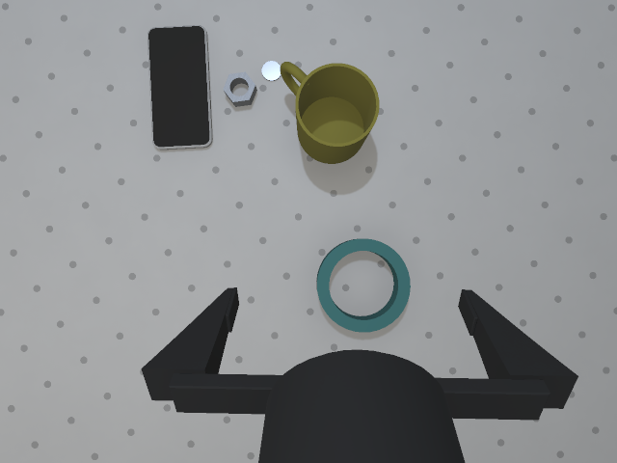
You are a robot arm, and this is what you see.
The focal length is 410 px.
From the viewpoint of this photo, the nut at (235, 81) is 46.7 centimeters away.
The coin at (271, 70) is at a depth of 47.5 centimeters.
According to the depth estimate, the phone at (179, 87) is 46.8 centimeters from the camera.
